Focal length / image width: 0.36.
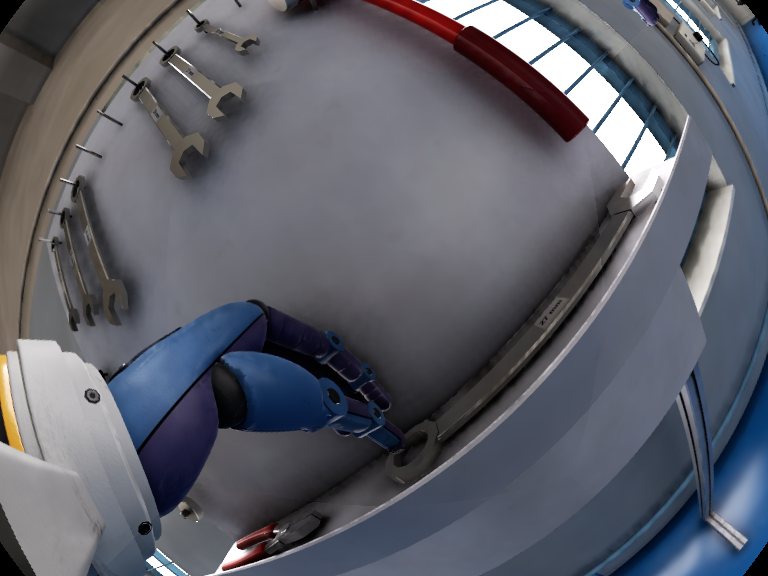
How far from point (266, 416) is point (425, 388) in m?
0.145

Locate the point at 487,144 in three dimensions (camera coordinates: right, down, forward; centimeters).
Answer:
(8.3, -11.5, 19.1)

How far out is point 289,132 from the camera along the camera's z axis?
0.199m

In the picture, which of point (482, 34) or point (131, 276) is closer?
point (482, 34)

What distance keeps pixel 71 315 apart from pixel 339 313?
1.263ft

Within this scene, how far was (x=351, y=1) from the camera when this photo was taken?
0.190m

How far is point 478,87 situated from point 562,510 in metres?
0.449

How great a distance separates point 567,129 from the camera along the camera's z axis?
15.0 centimetres

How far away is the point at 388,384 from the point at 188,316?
19.0 centimetres

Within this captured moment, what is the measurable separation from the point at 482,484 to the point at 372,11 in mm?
395

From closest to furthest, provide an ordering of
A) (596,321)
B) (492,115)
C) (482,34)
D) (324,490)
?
(596,321), (482,34), (492,115), (324,490)

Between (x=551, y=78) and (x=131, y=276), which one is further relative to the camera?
(x=551, y=78)

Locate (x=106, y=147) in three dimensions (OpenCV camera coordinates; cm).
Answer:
(-39.6, -20.0, 21.4)

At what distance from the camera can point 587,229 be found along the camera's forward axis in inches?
7.41

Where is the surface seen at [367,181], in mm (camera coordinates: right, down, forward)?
(-12, -80, 197)

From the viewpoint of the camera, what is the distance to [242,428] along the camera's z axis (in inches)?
2.95

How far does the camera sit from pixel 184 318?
21.1cm

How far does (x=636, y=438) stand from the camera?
190 mm

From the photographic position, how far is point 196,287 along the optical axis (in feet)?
0.686

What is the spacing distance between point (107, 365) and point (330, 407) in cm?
36.2

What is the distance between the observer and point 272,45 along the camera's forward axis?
0.645ft

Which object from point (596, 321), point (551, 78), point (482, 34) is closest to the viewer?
point (596, 321)

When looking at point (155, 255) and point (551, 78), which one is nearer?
point (155, 255)
